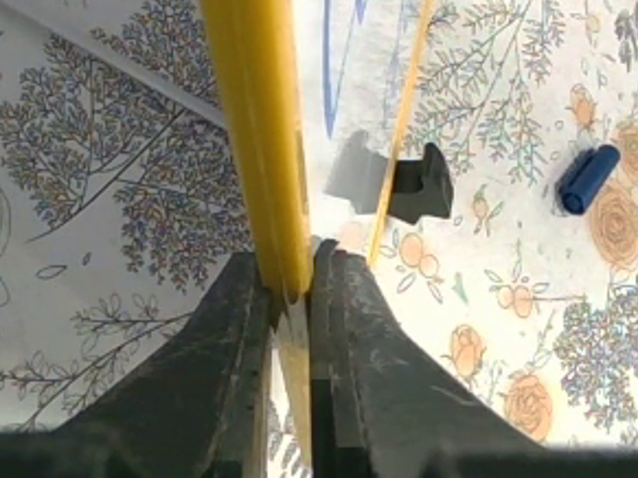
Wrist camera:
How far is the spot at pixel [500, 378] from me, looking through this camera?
about 37.0cm
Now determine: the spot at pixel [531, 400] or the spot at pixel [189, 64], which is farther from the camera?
the spot at pixel [531, 400]
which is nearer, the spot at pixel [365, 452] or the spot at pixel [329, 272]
the spot at pixel [365, 452]
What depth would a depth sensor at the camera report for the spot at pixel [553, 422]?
about 38.4cm
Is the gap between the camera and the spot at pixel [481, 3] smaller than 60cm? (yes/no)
yes
